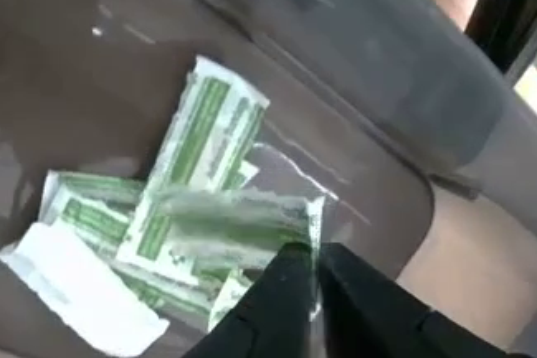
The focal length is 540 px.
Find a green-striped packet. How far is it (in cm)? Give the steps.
Location: (209, 139)
Edge pixels: (158, 158), (230, 187)
Apparent span = sqrt((230 - 158)^2 + (187 - 158)^2) = 78 px
Physical span ≈ 2.5 cm
Distance from the camera = focal length * physical span / apparent span = 540 * 2.5 / 78 = 17.3 cm
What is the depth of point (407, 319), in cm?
7.2
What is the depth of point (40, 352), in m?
0.167
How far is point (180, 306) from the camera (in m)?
0.180
